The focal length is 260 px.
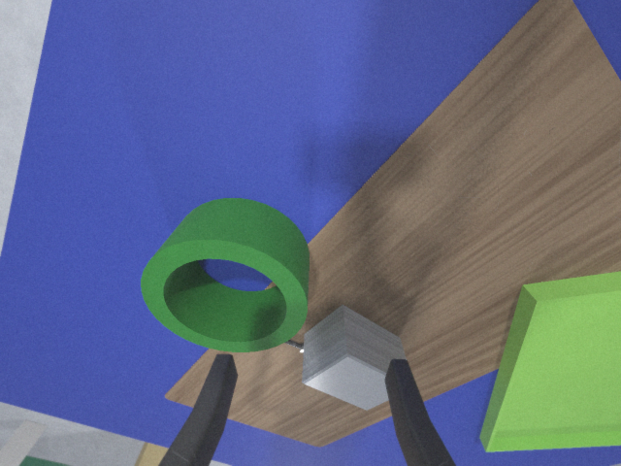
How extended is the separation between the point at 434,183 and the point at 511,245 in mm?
83

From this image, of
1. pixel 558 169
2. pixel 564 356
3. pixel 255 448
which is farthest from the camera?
pixel 255 448

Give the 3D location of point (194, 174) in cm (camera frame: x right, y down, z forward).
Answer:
(-7.4, -3.8, 16.8)

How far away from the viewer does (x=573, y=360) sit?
26.5cm

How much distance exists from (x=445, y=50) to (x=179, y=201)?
0.18 meters

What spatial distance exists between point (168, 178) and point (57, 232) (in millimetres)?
107

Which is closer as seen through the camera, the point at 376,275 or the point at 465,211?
the point at 465,211

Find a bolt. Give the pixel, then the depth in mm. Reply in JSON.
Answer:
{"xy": [296, 345], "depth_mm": 259}

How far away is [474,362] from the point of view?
0.28 metres

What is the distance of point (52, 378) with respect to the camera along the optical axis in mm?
321

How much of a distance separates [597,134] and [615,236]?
0.09m

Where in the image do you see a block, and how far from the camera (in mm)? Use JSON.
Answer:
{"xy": [349, 357], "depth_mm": 192}

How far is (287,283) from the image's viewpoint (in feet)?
0.50

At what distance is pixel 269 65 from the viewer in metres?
0.13

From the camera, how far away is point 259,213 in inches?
6.55

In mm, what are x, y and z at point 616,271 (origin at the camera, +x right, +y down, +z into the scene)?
(236, 30, 203)

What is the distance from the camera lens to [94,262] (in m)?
0.21

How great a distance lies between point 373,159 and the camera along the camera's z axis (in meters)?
0.16

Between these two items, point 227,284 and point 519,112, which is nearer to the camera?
point 519,112
